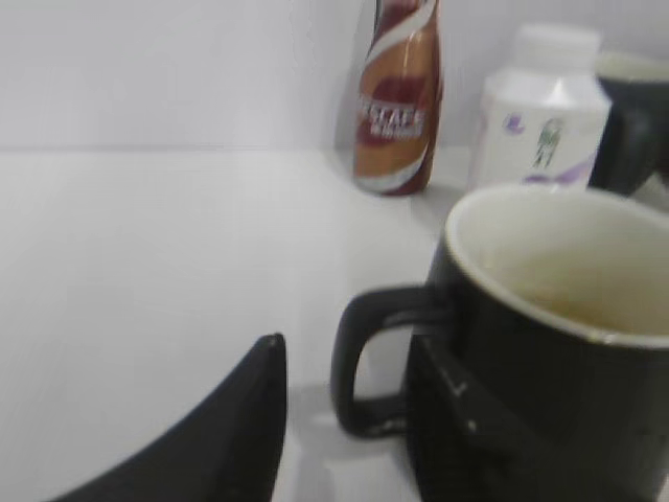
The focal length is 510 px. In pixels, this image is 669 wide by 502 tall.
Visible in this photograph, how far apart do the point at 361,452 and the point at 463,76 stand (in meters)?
0.320

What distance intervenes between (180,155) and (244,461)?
355 mm

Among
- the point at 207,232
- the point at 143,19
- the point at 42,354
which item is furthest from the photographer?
the point at 143,19

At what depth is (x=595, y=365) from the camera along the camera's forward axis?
4.78 inches

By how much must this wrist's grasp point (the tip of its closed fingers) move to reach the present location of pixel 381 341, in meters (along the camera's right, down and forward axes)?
(0.018, 0.013, 0.113)

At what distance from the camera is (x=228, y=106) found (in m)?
0.395

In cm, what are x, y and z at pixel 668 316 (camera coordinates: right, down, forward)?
(10.2, 2.5, 15.8)

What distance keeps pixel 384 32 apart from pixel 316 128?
116 millimetres

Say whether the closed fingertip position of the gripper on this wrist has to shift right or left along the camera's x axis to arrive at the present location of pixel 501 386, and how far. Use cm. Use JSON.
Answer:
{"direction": "right", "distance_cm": 4.2}

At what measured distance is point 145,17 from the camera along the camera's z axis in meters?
0.353

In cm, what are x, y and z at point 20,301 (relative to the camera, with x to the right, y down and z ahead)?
(-14.9, 3.2, 24.6)

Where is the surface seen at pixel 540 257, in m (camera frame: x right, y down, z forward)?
(0.076, 0.009, 0.189)

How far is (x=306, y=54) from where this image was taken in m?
0.383

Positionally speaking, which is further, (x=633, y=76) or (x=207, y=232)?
(x=633, y=76)

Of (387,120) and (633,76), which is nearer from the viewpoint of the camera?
(387,120)

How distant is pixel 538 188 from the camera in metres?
0.183

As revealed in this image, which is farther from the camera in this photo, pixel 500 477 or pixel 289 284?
pixel 289 284

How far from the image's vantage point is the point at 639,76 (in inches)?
14.66

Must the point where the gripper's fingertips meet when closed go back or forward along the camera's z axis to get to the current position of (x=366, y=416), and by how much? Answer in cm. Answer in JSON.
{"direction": "forward", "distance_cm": 4.8}

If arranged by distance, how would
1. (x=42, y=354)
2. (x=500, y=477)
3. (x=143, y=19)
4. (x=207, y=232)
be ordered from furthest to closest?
(x=143, y=19) > (x=207, y=232) > (x=42, y=354) > (x=500, y=477)

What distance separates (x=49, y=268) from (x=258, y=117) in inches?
7.62

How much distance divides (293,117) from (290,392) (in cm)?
25.5

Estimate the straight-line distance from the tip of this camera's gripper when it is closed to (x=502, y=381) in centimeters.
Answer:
4.5

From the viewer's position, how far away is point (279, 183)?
369 mm

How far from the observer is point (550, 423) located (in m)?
0.134

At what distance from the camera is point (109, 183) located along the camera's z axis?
0.355m

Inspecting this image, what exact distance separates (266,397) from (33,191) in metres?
0.312
